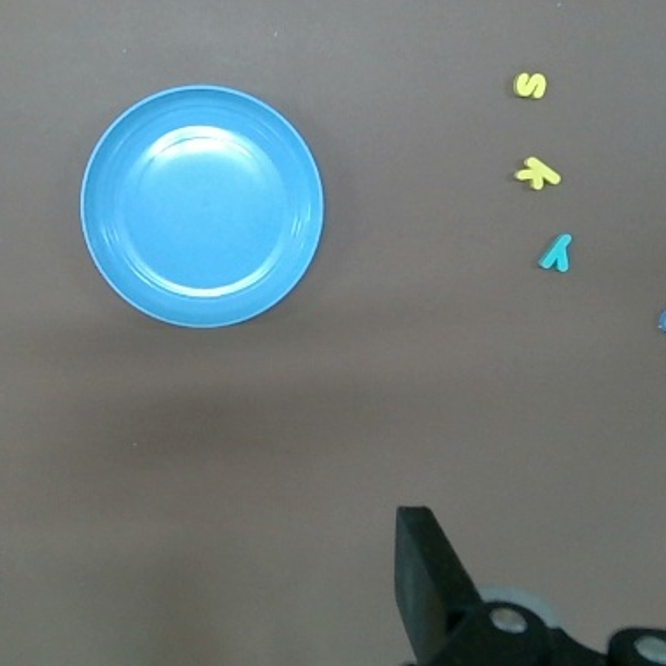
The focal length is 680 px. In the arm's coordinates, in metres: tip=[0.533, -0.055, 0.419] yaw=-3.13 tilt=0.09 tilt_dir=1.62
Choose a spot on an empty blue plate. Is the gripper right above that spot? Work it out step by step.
Empty blue plate: at (202, 205)
Spot straight below the gripper: (226, 251)
Gap right in the image ≈ -0.020 m
Gap up in the image ≈ 0.038 m
Image right, in the arm's axes = (cos(yaw), sin(yaw)) = (cos(-3.13), sin(-3.13)) = (-1.000, -0.012)
Image up, in the arm's axes = (-sin(yaw), cos(yaw)) = (0.012, -1.000)
Move = gap right · image right + gap up · image up = -0.020 · (-1.000, -0.012) + 0.038 · (0.012, -1.000) = (0.020, -0.038) m
Goal = tip + move = (0.533, -0.055) + (0.020, -0.038) = (0.553, -0.093) m
Length of the move = √(0.020² + (-0.038)²) = 0.043 m
Lined up (within 0.02 m)? 0.043 ≥ 0.02, so no
